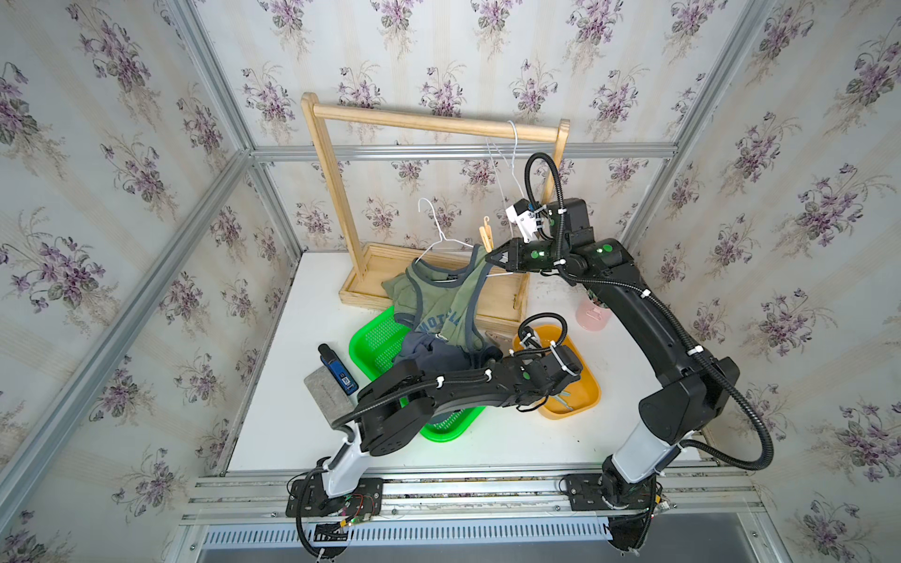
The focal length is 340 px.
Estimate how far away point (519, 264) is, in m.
0.662
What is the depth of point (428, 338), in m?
0.896
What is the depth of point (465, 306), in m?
0.812
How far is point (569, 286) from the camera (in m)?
1.140
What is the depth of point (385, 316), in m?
0.948
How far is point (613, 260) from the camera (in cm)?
54.9
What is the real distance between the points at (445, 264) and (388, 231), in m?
0.246
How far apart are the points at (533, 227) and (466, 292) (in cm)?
21.7
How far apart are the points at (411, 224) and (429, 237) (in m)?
0.081
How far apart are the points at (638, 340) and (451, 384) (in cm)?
28.6
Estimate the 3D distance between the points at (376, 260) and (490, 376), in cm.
76.8
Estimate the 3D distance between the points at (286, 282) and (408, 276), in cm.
50.0
